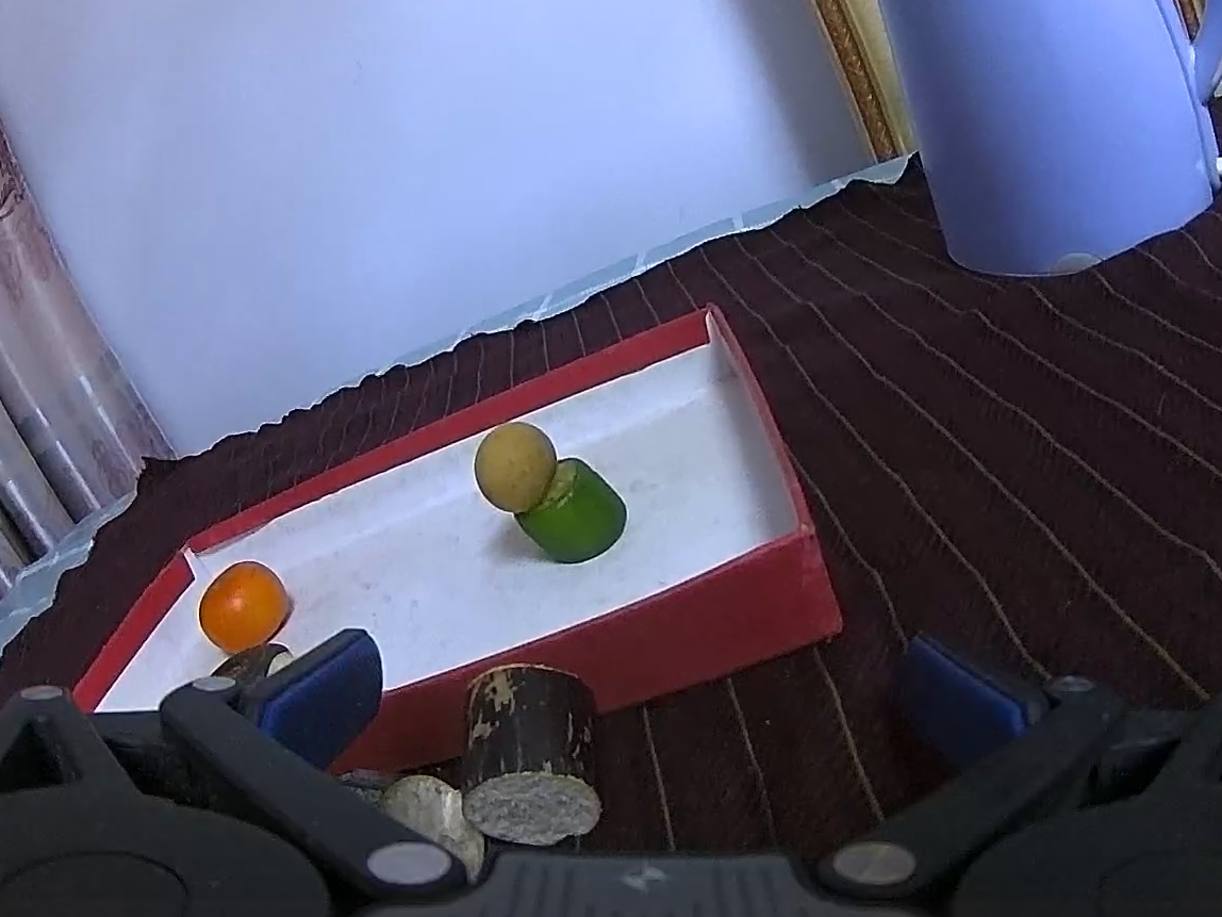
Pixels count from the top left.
Question: With y growing downward, would a filter keeping objects whose y is smaller than the y of the blue kettle keep the yellowish fruit near x=512, y=461? Format: JSON
Answer: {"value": "no"}

Question: If the arm must stay on the far side of the orange near x=246, y=605 from the blue kettle, which side of the orange near x=246, y=605 should it be on, right or left? Format: JSON
Answer: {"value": "left"}

Question: If the yellowish fruit near x=512, y=461 were stacked directly on top of the orange near x=246, y=605, which way would the yellowish fruit near x=512, y=461 have to shift sideways in the image: right or left? Format: JSON
Answer: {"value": "left"}

Question: In image pixels, stepping by dx = x of the blue kettle minus x of the yellowish fruit near x=512, y=461 moves you which way, right or left? Format: JSON
Answer: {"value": "right"}

Question: Would the yellowish fruit near x=512, y=461 have a smaller row number than the blue kettle in an image array where row 0 is the top? Format: JSON
Answer: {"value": "no"}

